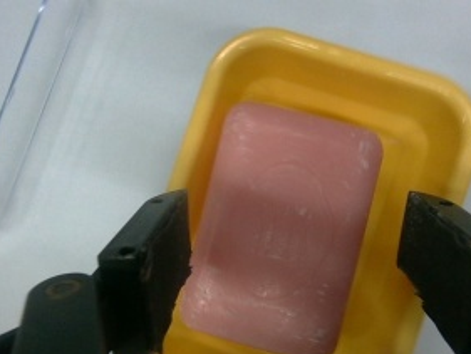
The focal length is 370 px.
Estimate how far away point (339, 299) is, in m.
0.111
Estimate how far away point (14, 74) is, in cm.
16.5
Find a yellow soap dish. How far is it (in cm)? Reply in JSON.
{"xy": [275, 67], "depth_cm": 13.0}
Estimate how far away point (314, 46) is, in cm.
11.8
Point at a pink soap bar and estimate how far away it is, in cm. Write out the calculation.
Position in the image: (297, 160)
Endpoints: (253, 346), (309, 114)
Size in pixels = sqrt((309 - 253)**2 + (346 - 114)**2) = 239 px
Physical size ~ 7.5 cm
Depth = focal length * physical size / size in pixels = 370 * 7.5 / 239 = 11.6 cm
